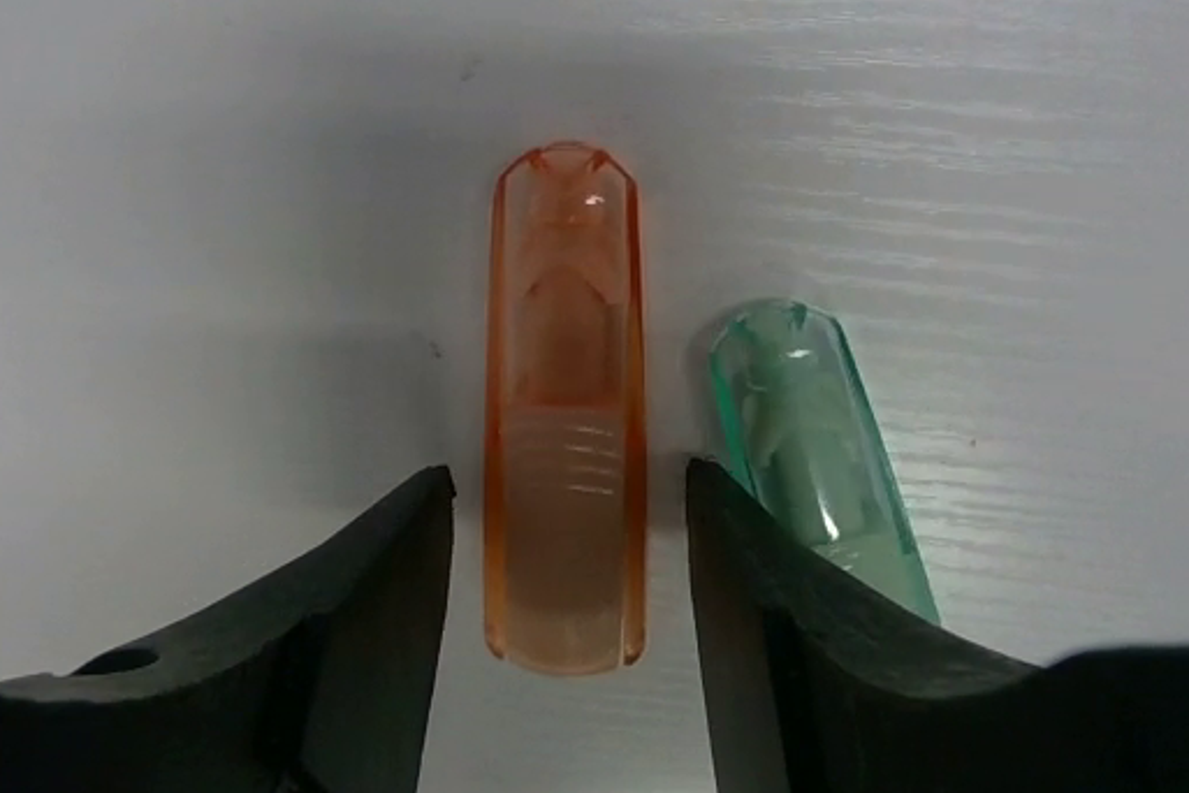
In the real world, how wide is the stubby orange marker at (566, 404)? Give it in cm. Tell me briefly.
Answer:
Edge to edge, the stubby orange marker at (566, 404) spans 2.3 cm.
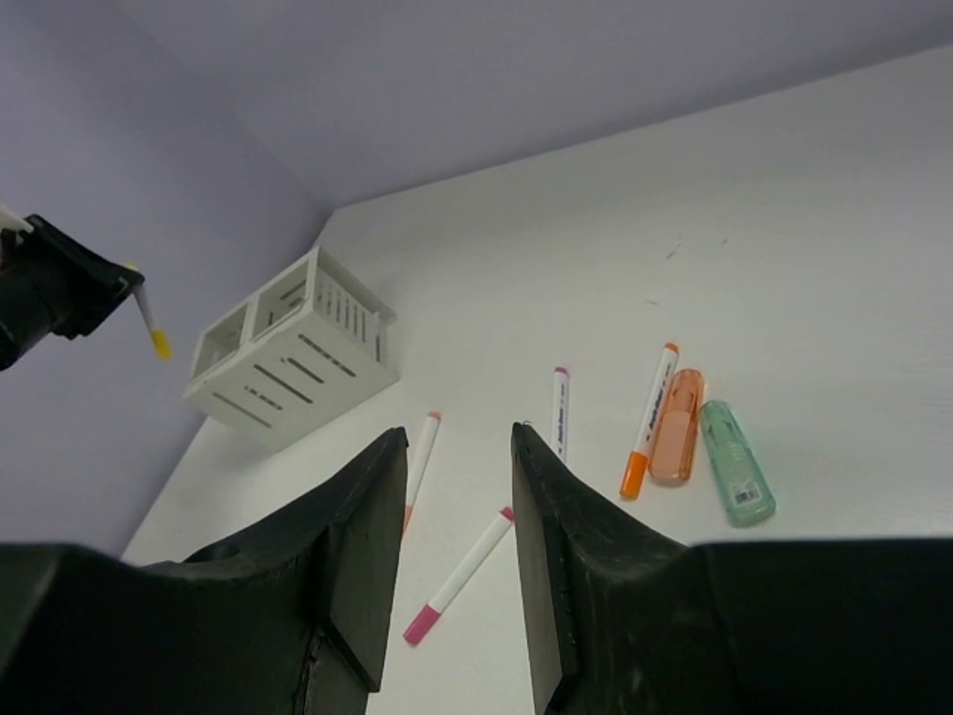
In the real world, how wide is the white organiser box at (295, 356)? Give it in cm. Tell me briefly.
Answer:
Edge to edge, the white organiser box at (295, 356) spans 21.5 cm.
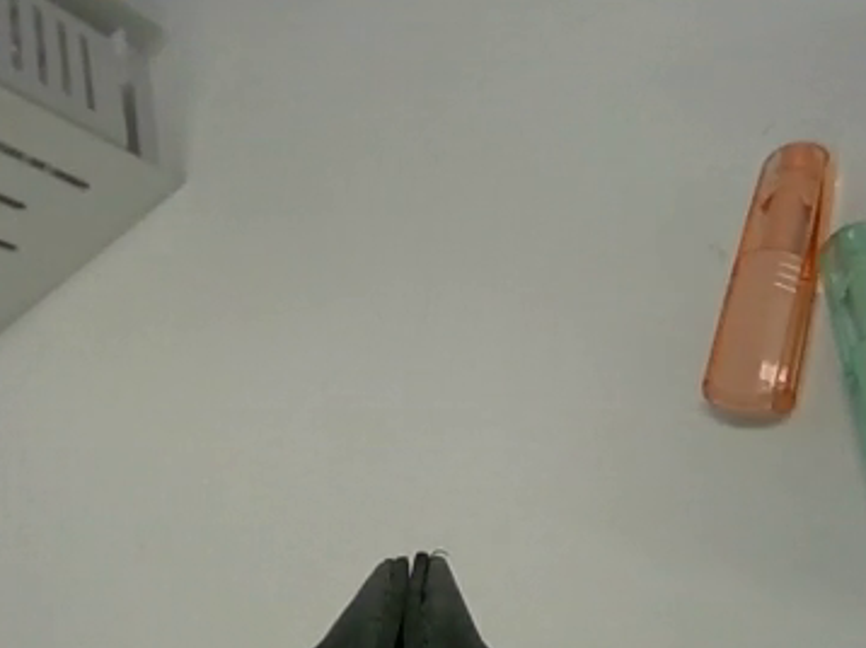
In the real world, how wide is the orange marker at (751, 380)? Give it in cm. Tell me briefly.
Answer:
Edge to edge, the orange marker at (751, 380) spans 2.4 cm.
